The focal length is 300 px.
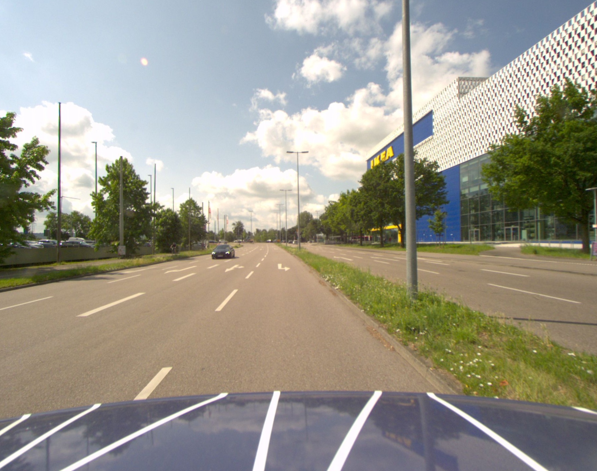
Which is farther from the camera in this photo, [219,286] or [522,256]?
[522,256]

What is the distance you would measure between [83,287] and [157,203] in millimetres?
22189

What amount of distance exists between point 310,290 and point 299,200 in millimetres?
26889

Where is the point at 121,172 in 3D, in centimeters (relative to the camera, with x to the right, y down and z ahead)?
(-1679, -598, 2722)

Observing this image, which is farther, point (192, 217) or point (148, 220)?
point (192, 217)

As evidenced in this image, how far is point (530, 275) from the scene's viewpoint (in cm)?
1468

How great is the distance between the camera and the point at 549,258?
77.6ft

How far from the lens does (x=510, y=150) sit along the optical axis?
28698mm

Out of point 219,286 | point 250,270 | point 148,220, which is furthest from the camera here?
point 148,220

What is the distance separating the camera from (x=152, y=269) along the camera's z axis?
1883cm

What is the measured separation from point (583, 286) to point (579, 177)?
16366mm

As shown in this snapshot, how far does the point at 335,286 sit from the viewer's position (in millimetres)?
9214

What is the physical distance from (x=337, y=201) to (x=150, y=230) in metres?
58.0

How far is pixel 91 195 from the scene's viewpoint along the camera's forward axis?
27.1 meters

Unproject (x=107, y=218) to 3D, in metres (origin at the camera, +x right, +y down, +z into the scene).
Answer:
(-19.85, -1.72, 29.58)

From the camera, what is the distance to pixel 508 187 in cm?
2859

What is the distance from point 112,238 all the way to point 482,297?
96.4ft

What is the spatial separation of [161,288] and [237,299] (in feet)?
13.3

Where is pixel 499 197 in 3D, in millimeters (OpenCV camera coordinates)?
(18756, -3541, 29872)

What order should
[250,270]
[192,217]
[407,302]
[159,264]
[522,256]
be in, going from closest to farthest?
[407,302], [250,270], [159,264], [522,256], [192,217]

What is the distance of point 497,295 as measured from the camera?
901cm

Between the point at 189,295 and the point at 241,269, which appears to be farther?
the point at 241,269

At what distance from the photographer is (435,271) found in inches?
621
